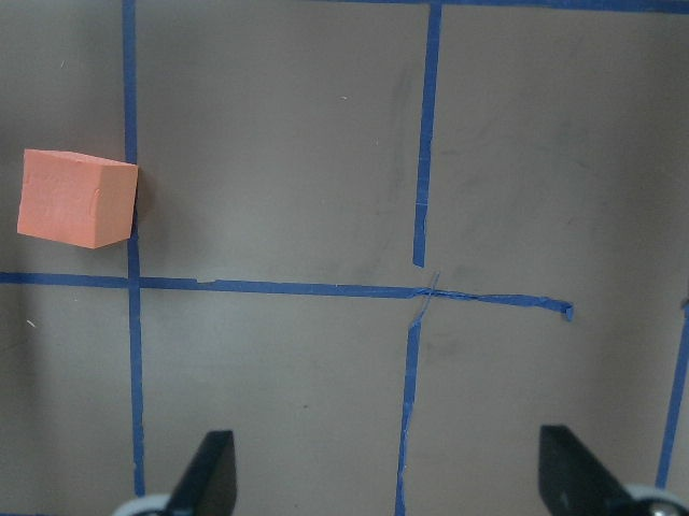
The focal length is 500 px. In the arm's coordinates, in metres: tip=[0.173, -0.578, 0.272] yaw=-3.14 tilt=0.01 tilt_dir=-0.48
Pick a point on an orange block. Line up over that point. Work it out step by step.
Orange block: at (78, 196)
Going straight down, the gripper lands at: (366, 294)
Gap right in the picture ~ -0.213 m
Gap up in the picture ~ 0.089 m
Picture right, in the arm's axes = (cos(yaw), sin(yaw)) = (cos(-3.14), sin(-3.14)) = (-1.000, -0.002)
Picture up, in the arm's axes = (-sin(yaw), cos(yaw)) = (0.002, -1.000)
Move = gap right * picture right + gap up * picture up = -0.213 * (-1.000, -0.002) + 0.089 * (0.002, -1.000) = (0.213, -0.089) m
Target = tip + move = (0.173, -0.578) + (0.213, -0.089) = (0.386, -0.667) m
Length of the move = sqrt(0.213**2 + (-0.089)**2) = 0.231 m
Lined up to begin with (within 0.02 m)? 0.231 >= 0.02, so no
